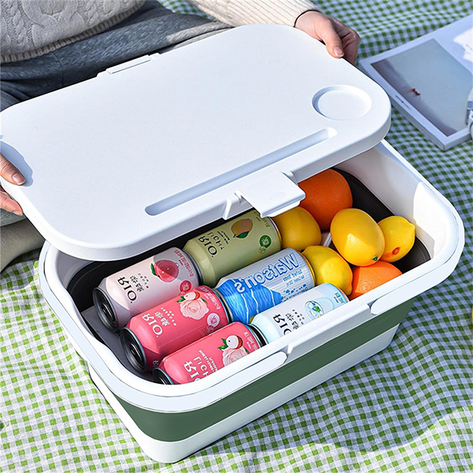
the white soda can seen at 143,286 end-to-end length - 116 mm
the blue watsons can seen at 266,284–the soda can seen at 208,355 distance - 114 mm
the green soda can seen at 233,246 width (real) - 54 mm
